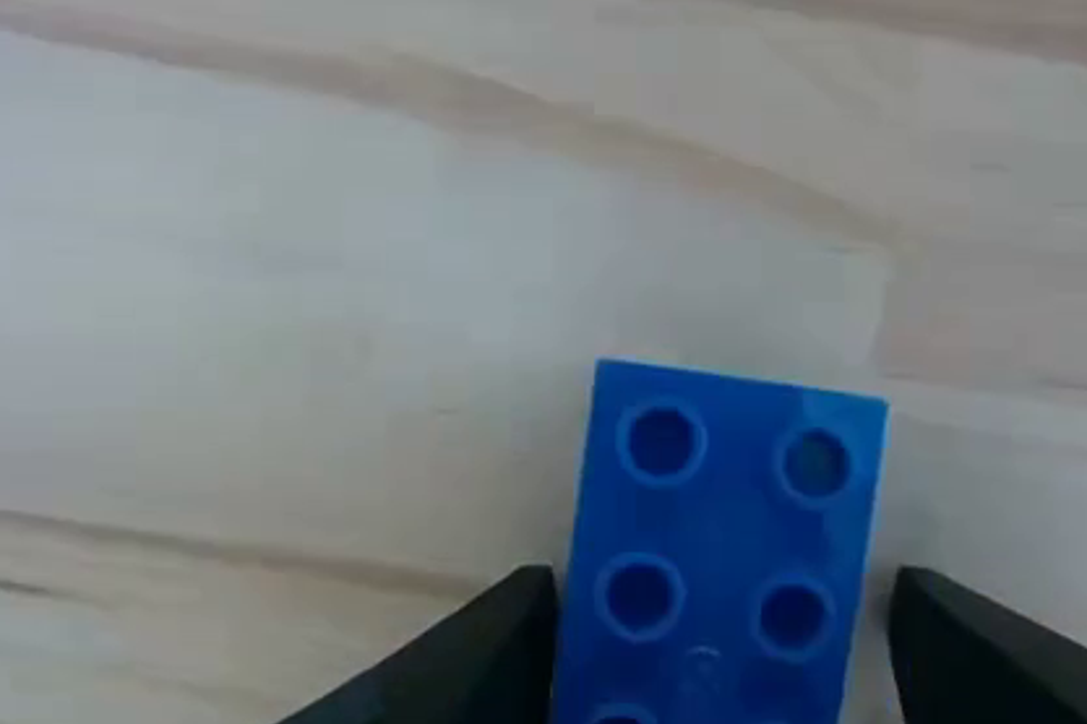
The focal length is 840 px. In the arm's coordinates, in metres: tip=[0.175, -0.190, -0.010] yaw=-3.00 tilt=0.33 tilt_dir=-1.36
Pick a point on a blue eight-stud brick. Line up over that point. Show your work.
Blue eight-stud brick: at (715, 644)
Going straight down, the gripper lands at: (729, 609)
Gap right in the image: about -0.003 m
Gap up in the image: about -0.001 m
Image right, in the arm's axes = (cos(yaw), sin(yaw)) = (cos(-3.00), sin(-3.00)) = (-0.990, -0.141)
Image up, in the arm's axes = (-sin(yaw), cos(yaw)) = (0.141, -0.990)
Move = gap right * image right + gap up * image up = -0.003 * (-0.990, -0.141) + (-0.001) * (0.141, -0.990) = (0.003, 0.001) m
New position = tip + move = (0.175, -0.190) + (0.003, 0.001) = (0.178, -0.189) m
Distance to move = sqrt(0.003^2 + 0.001^2) = 0.003 m
Lined up before moving (within 0.02 m)? 0.003 < 0.02, so yes
